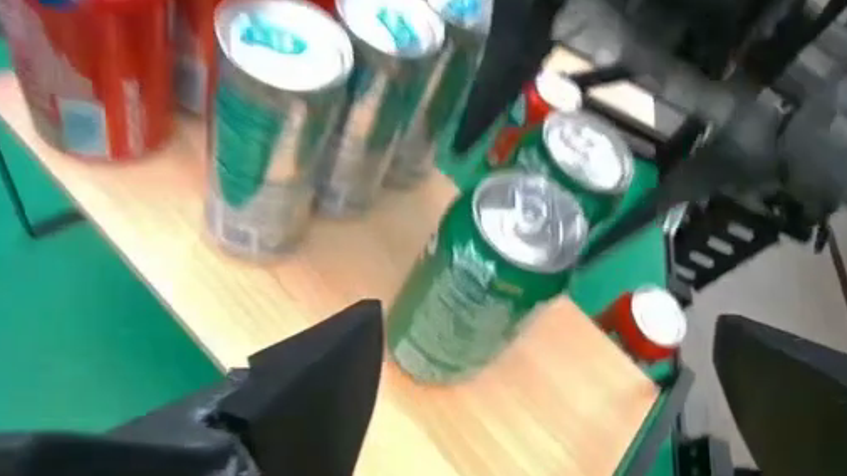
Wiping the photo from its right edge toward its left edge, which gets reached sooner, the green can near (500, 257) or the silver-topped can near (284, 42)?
the green can
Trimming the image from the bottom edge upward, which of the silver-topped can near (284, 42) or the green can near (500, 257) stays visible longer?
the silver-topped can
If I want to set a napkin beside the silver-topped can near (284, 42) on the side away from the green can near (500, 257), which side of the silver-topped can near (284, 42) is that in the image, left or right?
left
